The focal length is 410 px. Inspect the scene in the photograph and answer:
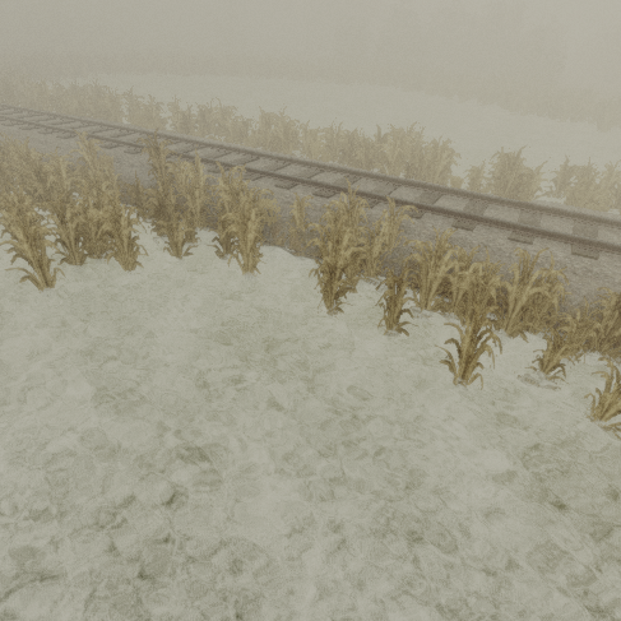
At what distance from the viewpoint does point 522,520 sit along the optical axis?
491cm

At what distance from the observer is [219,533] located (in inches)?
185

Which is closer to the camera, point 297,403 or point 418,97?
point 297,403

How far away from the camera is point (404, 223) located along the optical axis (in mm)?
9423

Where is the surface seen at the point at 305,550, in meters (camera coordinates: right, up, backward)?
(-0.06, -2.61, -4.57)

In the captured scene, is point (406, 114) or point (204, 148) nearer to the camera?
point (204, 148)

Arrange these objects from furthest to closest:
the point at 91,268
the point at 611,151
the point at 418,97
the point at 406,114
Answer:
the point at 418,97 → the point at 406,114 → the point at 611,151 → the point at 91,268

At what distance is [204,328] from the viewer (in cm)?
771

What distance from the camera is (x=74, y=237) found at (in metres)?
8.51

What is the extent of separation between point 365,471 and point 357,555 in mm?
1035

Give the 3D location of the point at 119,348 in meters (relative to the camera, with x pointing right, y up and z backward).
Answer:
(-3.33, -0.65, -7.15)

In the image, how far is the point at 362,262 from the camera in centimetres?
839

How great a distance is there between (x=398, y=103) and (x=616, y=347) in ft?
99.5

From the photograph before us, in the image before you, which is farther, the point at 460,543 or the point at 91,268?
the point at 91,268

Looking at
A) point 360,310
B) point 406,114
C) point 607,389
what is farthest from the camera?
point 406,114

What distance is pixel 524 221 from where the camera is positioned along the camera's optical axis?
31.1ft

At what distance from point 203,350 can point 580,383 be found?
6.42 meters

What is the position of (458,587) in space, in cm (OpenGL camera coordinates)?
(153, -285, -432)

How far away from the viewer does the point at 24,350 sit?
23.1 ft

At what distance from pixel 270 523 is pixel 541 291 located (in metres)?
5.13

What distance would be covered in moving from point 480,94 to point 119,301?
30924mm

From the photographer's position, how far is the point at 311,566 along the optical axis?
175 inches

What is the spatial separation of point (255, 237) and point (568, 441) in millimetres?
6461
